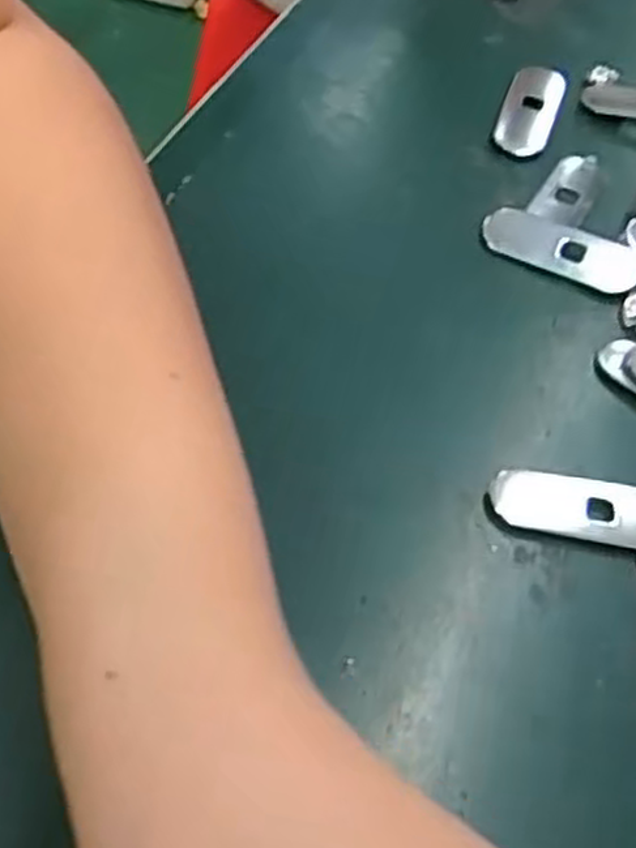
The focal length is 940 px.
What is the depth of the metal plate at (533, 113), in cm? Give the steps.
Edges: (544, 68), (511, 158)
Physical span ≈ 3.6 cm
Span in pixels = √((544 − 511)² + (158 − 68)²) = 96 px
Distance from the camera = focal length × physical span / span in pixels = 940 × 3.6 / 96 = 35.2 cm
